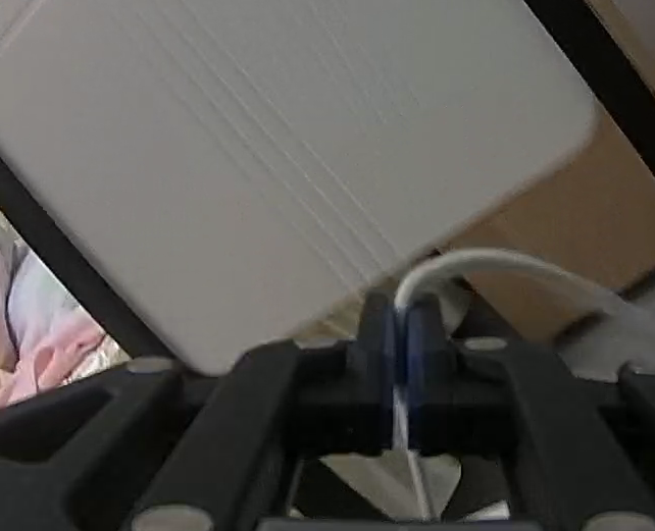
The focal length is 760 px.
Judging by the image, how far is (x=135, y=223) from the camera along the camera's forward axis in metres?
0.437

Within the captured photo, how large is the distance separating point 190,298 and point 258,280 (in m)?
0.049

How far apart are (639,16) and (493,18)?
3.822ft

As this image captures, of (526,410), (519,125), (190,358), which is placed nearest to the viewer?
(526,410)

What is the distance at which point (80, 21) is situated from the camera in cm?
38.1

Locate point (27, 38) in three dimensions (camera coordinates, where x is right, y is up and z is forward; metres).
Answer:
(-0.172, 0.122, 0.394)

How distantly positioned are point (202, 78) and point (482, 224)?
753 mm

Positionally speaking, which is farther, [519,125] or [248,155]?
[248,155]

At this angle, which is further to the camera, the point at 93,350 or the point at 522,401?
the point at 93,350

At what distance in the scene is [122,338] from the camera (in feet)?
1.566

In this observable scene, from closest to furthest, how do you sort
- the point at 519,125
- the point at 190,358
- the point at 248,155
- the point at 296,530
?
the point at 296,530, the point at 519,125, the point at 248,155, the point at 190,358

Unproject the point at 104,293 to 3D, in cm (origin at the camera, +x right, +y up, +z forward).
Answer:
(-14.0, -2.0, 46.9)

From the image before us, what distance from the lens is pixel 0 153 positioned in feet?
1.442

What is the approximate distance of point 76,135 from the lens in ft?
1.369

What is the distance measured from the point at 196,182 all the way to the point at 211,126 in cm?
3.6

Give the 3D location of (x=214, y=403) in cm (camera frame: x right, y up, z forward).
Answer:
(-1.3, -1.6, 8.8)

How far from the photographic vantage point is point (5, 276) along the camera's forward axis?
1164 mm

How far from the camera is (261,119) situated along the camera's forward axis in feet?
1.252

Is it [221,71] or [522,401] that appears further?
[221,71]

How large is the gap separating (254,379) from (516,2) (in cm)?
27.6

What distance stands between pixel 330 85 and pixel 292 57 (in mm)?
23

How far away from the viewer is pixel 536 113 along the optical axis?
1.130 feet

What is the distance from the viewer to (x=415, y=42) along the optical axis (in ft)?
1.119
